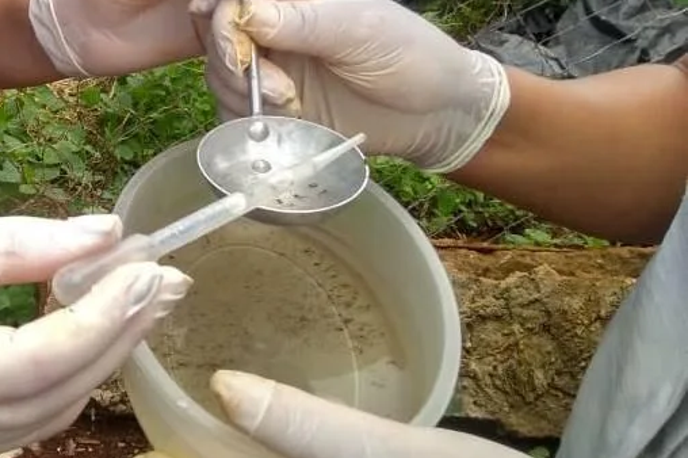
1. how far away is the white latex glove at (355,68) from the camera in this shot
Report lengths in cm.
About 89.7 cm.
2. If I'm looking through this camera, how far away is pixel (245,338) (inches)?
About 34.1 in.
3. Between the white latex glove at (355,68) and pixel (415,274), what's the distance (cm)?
About 12.0 cm.
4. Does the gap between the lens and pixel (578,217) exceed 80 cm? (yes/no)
Yes.
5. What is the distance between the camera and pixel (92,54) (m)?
About 0.963 m.
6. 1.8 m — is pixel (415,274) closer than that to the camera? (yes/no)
Yes.
